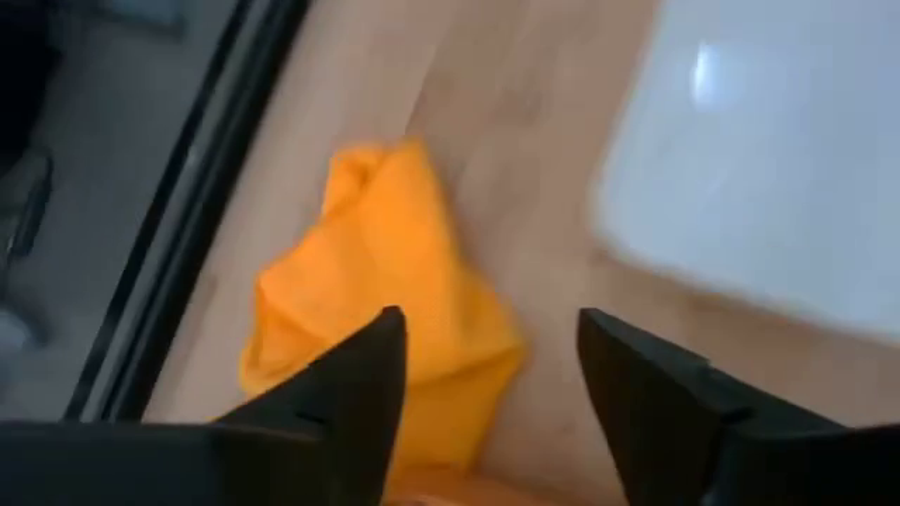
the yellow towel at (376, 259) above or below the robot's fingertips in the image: above
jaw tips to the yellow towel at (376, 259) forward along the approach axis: 13.3 centimeters
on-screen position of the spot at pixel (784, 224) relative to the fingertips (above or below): above
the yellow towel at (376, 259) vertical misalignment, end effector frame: 2.9 centimeters down
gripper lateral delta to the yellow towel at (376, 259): 5.2 centimeters left
